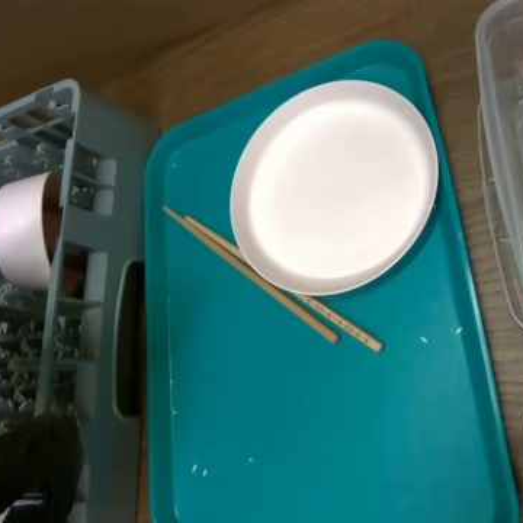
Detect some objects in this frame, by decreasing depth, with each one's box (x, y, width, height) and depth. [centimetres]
1. white plate: [231, 80, 208, 215], 40.6 cm
2. teal tray: [144, 41, 375, 482], 39.9 cm
3. wooden chopstick: [185, 216, 199, 137], 38.5 cm

